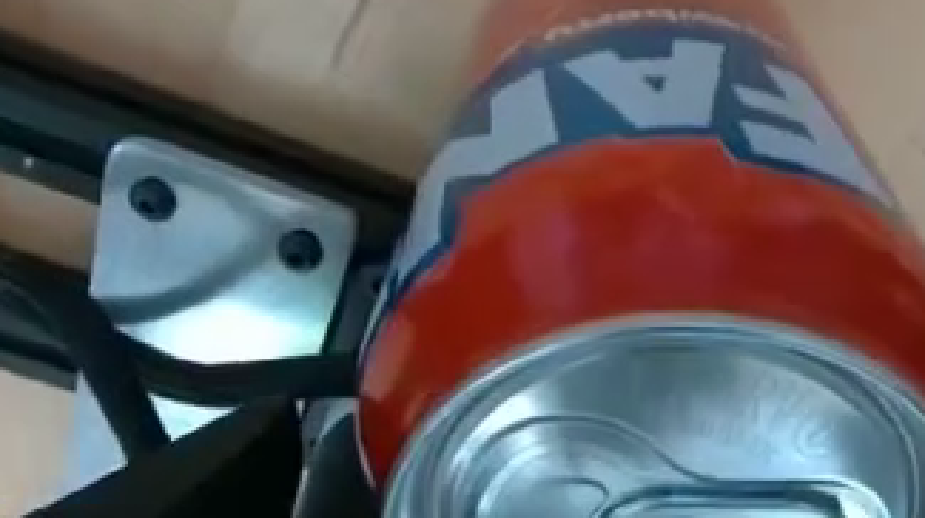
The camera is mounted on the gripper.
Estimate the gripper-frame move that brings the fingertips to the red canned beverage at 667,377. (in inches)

0.1 right, 0.8 up, 1.1 back

